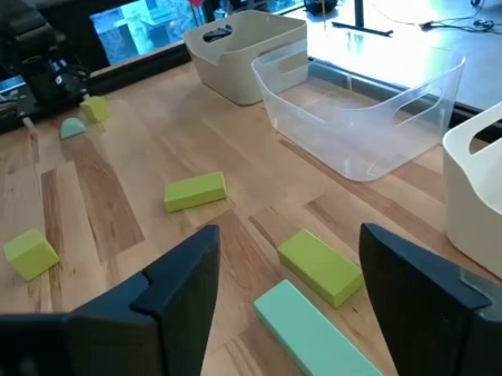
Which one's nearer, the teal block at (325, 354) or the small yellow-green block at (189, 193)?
the teal block
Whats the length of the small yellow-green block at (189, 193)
0.059 meters
